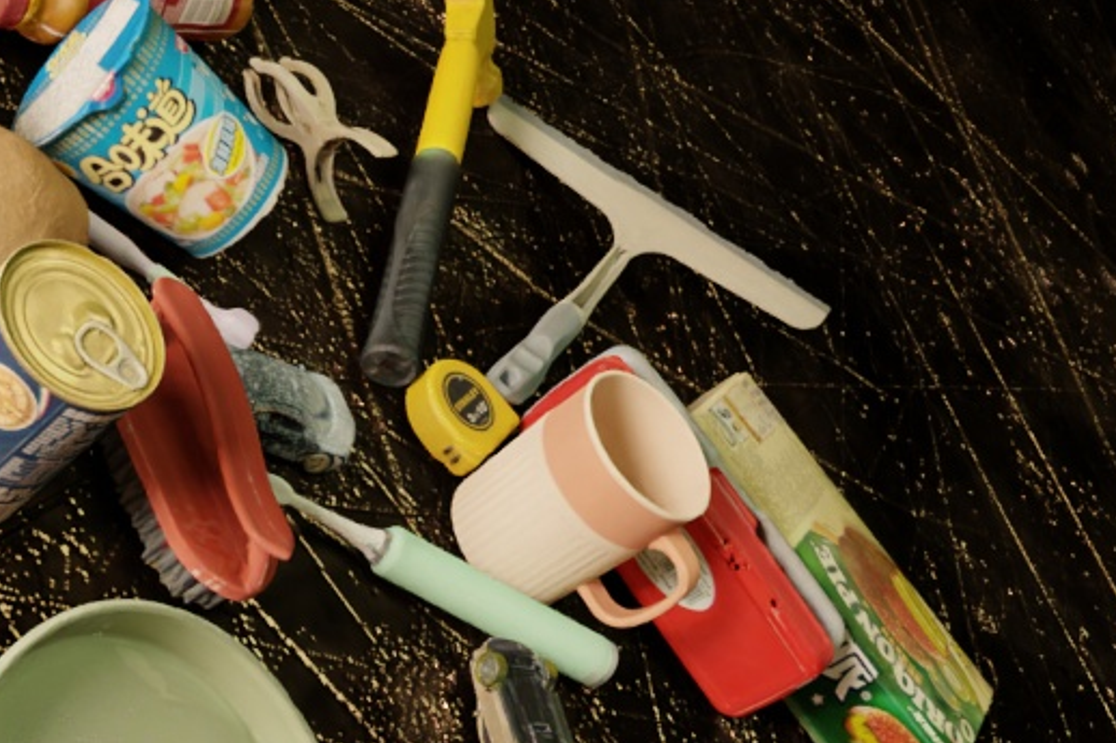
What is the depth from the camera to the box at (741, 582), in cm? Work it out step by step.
Edge pixels: (575, 372), (783, 700)
True span across the line of sight ≈ 20.8 cm
Span in the image = √((783 - 575)² + (700 - 372)²) = 388 px
Focal length ≈ 1980 px
Depth = focal length · true span / span in the image = 1980 · 20.8 / 388 = 106.1 cm
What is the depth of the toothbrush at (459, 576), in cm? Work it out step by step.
Edge pixels: (271, 484), (615, 671)
True span across the line of sight ≈ 19.0 cm
Span in the image = √((615 - 271)² + (671 - 484)²) = 392 px
Depth = focal length · true span / span in the image = 1980 · 19.0 / 392 = 96.0 cm
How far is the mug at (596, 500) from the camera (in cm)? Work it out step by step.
Edge pixels: (451, 500), (710, 500)
True span across the line of sight ≈ 13.0 cm
Span in the image = 710 - 451 = 259 px
Depth = focal length · true span / span in the image = 1980 · 13.0 / 259 = 99.4 cm
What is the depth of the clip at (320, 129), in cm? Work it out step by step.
Edge pixels: (254, 57), (345, 222)
True span across the line of sight ≈ 10.4 cm
Span in the image = √((345 - 254)² + (222 - 57)²) = 188 px
Depth = focal length · true span / span in the image = 1980 · 10.4 / 188 = 109.5 cm
